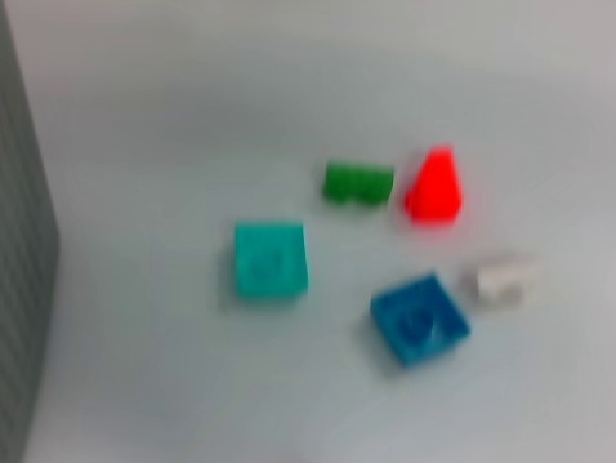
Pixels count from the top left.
Looking at the blue block at (420, 321), how wide is it? 3.3 centimeters
the depth at the blue block at (420, 321)? 33.4 centimeters
